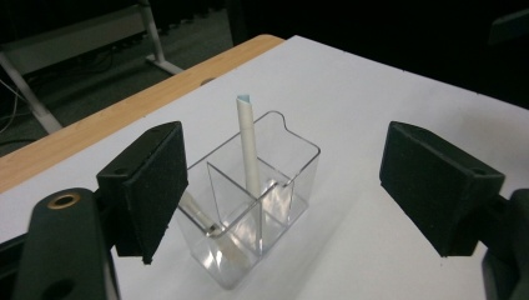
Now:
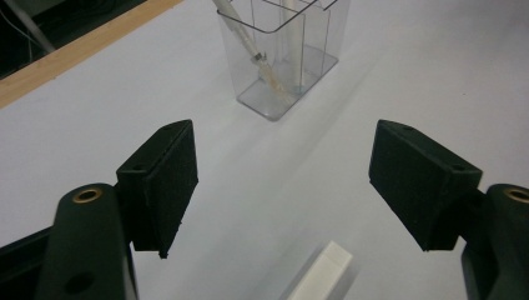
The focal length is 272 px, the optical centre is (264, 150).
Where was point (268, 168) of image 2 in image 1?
out of view
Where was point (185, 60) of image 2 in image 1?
hidden
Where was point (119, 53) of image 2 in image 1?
[76, 169]
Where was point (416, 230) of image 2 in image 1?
on the gripper
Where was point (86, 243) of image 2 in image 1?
on the gripper
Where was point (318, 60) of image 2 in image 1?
[283, 219]
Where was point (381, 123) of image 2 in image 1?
on the gripper
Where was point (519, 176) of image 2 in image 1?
out of view
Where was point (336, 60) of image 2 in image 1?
[305, 204]
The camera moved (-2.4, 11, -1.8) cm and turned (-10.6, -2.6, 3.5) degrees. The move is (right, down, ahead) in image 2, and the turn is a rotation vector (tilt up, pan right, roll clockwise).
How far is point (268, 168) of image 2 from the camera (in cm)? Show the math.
Match in image 1: out of view, so can't triangulate
Depth ≈ 25.3 cm
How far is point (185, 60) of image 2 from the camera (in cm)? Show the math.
Match in image 1: hidden, so can't triangulate
Depth ≈ 35.7 cm
